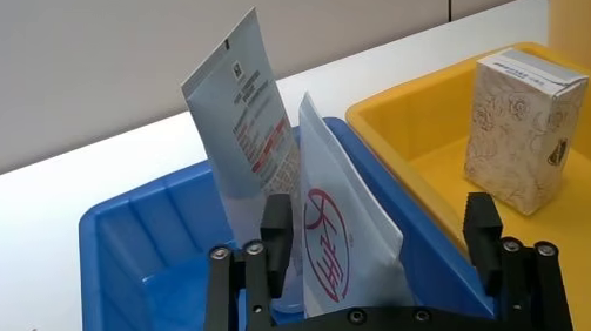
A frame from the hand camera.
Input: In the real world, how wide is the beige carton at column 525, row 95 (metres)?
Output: 0.063 metres
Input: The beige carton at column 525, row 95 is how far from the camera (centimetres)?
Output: 26.3 centimetres
